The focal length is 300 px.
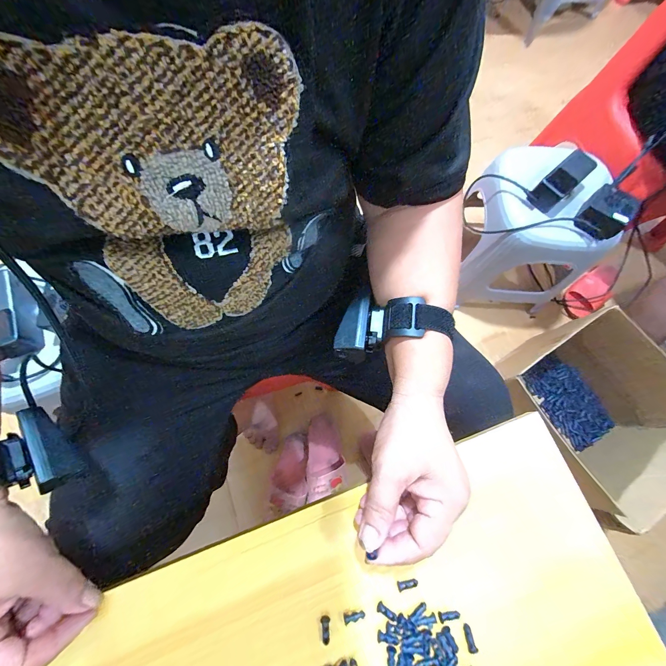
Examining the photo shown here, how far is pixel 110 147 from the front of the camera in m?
0.142

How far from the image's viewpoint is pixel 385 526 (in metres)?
0.208

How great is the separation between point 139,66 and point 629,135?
1010mm

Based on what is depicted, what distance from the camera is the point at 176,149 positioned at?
14.8 centimetres

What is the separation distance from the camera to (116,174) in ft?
0.485

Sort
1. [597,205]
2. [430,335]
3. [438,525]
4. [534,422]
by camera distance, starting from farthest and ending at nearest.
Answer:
[597,205] → [534,422] → [430,335] → [438,525]

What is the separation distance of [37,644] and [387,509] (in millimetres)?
247

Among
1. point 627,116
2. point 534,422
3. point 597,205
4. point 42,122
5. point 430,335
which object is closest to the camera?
point 42,122

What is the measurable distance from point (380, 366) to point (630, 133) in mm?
867

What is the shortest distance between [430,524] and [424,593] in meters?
0.084

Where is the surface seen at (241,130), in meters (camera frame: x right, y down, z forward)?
(-0.048, -0.106, 0.155)

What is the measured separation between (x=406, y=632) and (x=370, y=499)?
114 mm

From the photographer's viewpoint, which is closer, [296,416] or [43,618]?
[43,618]

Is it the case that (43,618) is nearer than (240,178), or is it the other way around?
(240,178)

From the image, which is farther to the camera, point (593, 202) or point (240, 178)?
point (593, 202)

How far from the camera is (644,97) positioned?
68.8 centimetres

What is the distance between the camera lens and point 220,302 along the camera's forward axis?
0.753 feet

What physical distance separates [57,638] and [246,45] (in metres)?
0.379

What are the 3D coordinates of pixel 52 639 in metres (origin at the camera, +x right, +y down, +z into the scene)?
(-0.190, 0.207, 0.200)

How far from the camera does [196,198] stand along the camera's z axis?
16.3cm

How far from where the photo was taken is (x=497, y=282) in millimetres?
788

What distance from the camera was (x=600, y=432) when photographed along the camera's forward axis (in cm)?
72.1

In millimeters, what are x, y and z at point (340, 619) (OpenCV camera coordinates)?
(6, 223, 231)
